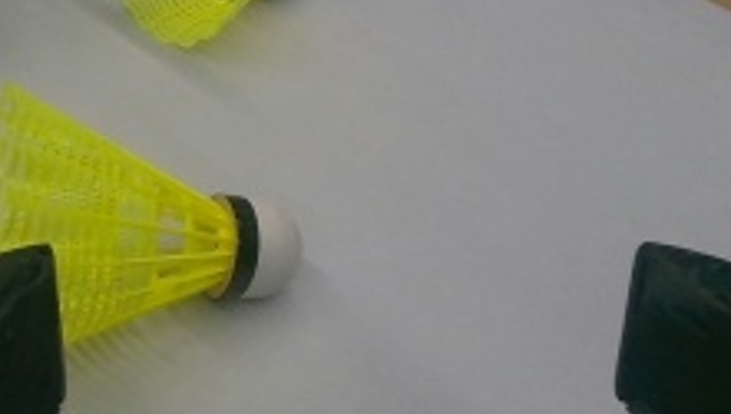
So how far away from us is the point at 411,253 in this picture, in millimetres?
221 mm
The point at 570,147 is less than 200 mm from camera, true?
no
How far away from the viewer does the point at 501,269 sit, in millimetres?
225 mm
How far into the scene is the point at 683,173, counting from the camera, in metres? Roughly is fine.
0.29 m
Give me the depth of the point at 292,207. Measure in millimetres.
222 mm
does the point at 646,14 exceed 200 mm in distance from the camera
yes
